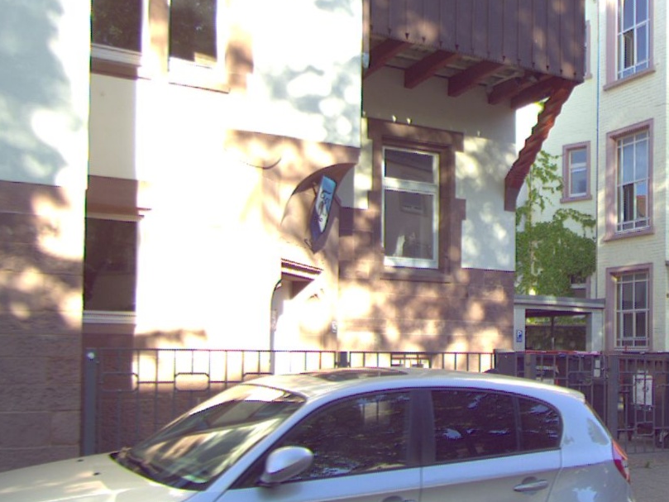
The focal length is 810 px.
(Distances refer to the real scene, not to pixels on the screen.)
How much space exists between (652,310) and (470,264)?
9195 mm

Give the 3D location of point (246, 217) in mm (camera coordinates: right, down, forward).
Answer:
(-925, -334, 9037)

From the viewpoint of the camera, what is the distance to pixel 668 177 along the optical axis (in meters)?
19.8

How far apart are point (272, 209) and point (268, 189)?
0.23 metres

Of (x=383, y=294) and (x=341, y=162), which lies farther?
(x=383, y=294)

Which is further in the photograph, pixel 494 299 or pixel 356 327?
pixel 494 299

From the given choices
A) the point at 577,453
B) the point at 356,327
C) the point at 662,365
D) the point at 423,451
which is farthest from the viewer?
the point at 356,327

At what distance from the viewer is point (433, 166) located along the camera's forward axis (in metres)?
12.7

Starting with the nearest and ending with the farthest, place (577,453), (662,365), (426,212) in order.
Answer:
(577,453)
(662,365)
(426,212)

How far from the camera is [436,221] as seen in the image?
41.2 feet

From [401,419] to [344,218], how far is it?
7904 mm

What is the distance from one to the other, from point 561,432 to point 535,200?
25.0 metres

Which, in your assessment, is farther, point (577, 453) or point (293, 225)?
point (293, 225)

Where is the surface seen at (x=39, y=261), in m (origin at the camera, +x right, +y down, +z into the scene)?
(-2.29, 0.10, 6.78)

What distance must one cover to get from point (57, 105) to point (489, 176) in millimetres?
7475

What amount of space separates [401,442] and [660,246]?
1752 centimetres

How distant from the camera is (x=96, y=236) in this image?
11894mm

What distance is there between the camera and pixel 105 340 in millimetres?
8605

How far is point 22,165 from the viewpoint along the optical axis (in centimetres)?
685

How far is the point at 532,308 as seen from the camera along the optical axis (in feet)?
78.3

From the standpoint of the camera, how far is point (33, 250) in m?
6.81

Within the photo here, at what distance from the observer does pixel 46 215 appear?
22.6 ft

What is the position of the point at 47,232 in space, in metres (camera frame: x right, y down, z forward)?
(-2.24, -0.12, 6.83)
